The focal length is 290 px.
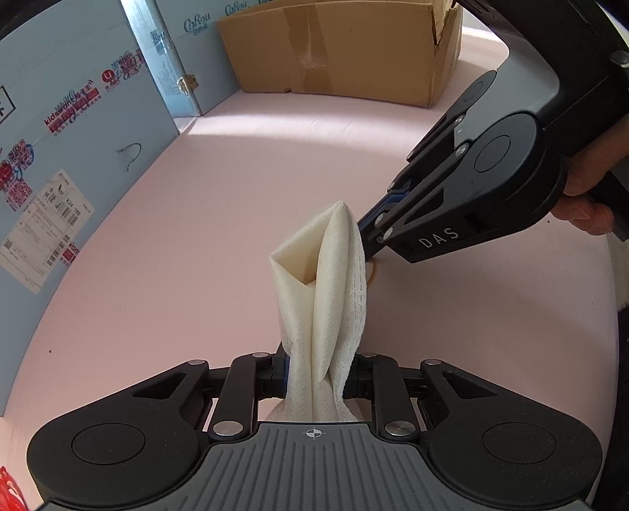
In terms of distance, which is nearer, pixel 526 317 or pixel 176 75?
pixel 526 317

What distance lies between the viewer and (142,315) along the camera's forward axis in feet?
0.673

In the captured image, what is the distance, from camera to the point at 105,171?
27.5cm

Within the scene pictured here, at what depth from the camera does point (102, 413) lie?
5.3 cm

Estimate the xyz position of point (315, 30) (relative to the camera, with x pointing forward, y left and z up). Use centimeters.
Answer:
(26.3, 0.1, 28.6)

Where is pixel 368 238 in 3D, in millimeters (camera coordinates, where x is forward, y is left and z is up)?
(172, -31, 19)

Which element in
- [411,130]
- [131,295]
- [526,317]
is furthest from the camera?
[411,130]

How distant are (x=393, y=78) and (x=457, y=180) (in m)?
0.270

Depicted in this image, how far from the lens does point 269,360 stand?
0.103m

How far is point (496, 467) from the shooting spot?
0.137 feet

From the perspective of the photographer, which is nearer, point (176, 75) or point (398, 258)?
point (398, 258)

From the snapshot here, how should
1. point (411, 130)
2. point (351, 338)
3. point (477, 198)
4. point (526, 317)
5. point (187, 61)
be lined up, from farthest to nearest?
1. point (187, 61)
2. point (411, 130)
3. point (526, 317)
4. point (351, 338)
5. point (477, 198)

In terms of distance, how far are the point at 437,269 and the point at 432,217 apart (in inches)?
3.72

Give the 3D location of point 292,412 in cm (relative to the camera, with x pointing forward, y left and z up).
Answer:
(9.3, 0.8, -4.9)

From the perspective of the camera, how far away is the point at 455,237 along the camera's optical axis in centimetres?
10.3

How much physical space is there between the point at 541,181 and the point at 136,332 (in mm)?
260

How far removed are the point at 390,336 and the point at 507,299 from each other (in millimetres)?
86

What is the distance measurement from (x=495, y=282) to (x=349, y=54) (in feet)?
0.974

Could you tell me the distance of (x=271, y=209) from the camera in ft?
0.796

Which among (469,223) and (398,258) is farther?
(398,258)

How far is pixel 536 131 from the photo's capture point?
0.065 metres

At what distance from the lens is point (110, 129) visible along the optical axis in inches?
10.18

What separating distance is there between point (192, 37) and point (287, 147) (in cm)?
25.7
